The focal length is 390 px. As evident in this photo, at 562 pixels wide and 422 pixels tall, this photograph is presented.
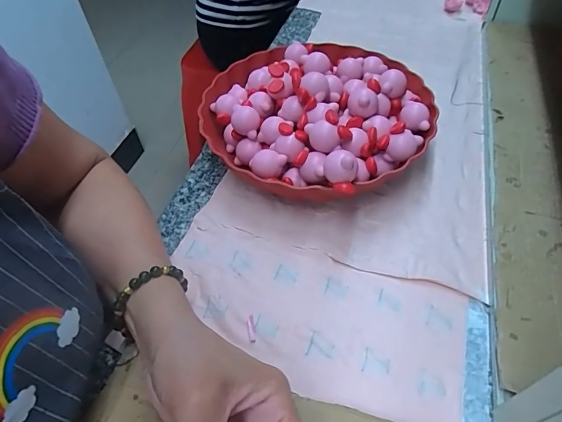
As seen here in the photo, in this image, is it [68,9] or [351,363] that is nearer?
[351,363]

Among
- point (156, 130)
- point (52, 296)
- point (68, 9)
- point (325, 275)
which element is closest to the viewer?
point (52, 296)

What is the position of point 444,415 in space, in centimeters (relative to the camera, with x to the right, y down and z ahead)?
(11.2, 13.9, 26.7)

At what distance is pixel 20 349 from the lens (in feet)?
0.690

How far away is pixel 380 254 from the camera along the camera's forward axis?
34.9 cm

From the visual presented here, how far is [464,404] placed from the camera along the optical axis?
10.71 inches

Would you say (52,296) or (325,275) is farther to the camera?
(325,275)

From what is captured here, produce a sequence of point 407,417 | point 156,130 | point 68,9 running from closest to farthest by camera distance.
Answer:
1. point 407,417
2. point 68,9
3. point 156,130

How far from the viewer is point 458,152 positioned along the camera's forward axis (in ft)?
1.417

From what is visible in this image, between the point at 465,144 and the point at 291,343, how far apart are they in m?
0.304

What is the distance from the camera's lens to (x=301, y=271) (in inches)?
13.52

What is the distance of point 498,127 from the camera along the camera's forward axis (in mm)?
443

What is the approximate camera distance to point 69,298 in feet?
0.798

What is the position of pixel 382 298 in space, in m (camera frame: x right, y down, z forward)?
(0.084, 0.072, 0.324)

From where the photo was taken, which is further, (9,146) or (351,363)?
(351,363)

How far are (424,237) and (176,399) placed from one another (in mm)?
253

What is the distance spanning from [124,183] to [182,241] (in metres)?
0.075

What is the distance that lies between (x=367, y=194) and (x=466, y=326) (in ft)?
0.493

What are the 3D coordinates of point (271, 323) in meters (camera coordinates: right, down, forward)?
(-0.007, 0.089, 0.313)

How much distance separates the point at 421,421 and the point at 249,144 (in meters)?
0.282

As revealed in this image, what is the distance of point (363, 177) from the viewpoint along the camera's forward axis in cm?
35.1

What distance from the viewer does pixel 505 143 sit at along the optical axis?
1.373 feet

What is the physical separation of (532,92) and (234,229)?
405 mm
